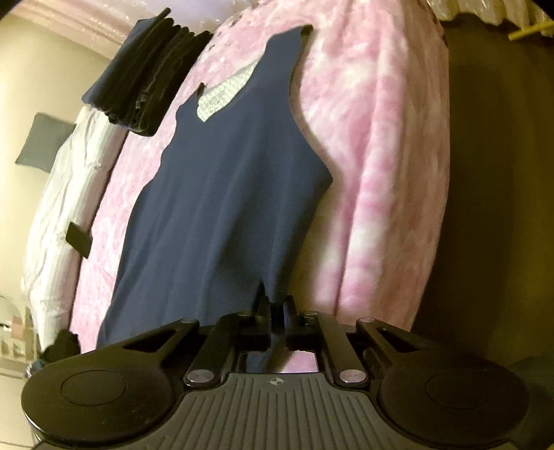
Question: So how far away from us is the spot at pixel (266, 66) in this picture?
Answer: 26.0 cm

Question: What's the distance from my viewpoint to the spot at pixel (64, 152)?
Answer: 106.4 cm

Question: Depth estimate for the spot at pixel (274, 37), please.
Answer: 27.6 cm

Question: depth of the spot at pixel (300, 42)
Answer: 23.4 cm

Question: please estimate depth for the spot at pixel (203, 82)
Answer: 42.9 cm

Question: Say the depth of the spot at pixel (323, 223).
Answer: 17.0 cm

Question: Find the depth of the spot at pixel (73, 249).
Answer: 71.7 cm

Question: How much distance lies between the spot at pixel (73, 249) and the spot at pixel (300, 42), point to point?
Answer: 93.4 cm

